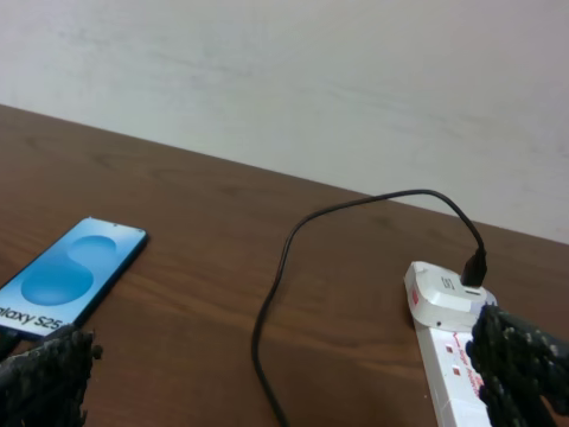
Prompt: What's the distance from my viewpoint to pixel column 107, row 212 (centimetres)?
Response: About 44.1 centimetres.

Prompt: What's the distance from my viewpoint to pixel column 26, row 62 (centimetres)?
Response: About 60.7 centimetres.

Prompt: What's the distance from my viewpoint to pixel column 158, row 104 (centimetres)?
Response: About 61.2 centimetres.

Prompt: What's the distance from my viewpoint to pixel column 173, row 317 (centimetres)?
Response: About 32.8 centimetres.

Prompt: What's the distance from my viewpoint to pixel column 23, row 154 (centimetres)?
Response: About 51.6 centimetres.

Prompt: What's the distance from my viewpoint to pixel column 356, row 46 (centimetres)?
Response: About 53.6 centimetres.

